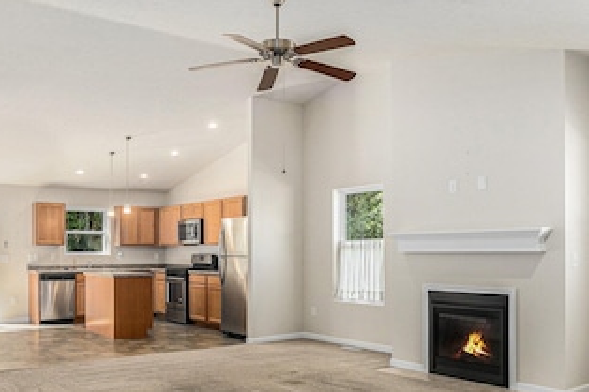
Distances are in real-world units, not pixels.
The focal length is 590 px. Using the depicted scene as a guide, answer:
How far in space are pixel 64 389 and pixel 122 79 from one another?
350 cm

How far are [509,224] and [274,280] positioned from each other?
11.2 feet

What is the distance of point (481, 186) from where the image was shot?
18.6 feet

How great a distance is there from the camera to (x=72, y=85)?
668cm

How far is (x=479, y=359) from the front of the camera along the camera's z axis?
18.4 ft

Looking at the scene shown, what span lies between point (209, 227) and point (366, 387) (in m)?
5.15

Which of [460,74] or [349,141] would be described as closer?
[460,74]

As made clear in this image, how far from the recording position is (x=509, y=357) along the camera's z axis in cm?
537

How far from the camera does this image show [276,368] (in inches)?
238

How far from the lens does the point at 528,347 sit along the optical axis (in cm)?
530

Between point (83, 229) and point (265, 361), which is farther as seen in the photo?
point (83, 229)

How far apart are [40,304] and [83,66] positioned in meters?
5.04

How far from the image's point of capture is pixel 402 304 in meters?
6.22

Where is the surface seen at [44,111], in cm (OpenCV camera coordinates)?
(-315, -105, 730)

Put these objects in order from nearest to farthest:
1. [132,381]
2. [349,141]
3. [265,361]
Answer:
[132,381]
[265,361]
[349,141]

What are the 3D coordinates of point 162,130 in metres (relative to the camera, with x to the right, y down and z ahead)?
(-1.93, -0.93, 8.50)

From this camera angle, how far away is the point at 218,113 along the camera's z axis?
8.23 meters

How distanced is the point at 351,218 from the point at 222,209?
255 cm

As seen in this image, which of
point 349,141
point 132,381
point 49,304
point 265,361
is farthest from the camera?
point 49,304

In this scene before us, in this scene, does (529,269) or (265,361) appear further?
(265,361)

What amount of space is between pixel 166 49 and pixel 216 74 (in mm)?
966

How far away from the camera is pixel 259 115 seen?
314 inches

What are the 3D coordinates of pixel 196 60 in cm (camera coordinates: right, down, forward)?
(-110, -147, 659)
